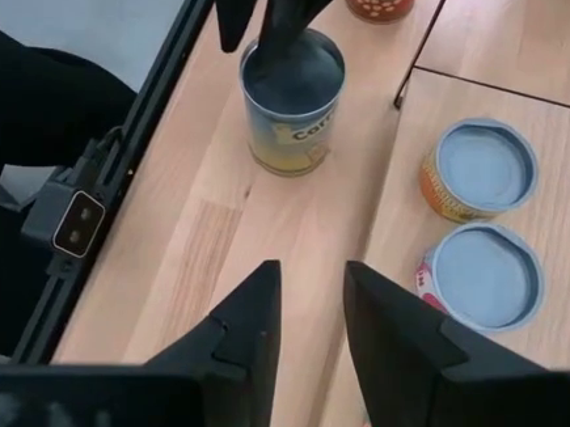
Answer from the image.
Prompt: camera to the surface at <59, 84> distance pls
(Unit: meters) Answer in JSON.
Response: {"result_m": 0.553}

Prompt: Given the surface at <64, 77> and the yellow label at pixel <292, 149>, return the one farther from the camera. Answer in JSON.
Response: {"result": "surface at <64, 77>"}

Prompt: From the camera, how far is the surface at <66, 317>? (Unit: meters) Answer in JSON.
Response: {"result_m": 0.316}

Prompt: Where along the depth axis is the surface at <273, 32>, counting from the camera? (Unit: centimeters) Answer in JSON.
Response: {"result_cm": 24.2}

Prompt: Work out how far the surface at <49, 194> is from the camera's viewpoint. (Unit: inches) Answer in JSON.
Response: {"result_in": 11.1}

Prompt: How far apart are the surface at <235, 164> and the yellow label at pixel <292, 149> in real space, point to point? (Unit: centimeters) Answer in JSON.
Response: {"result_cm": 6.7}

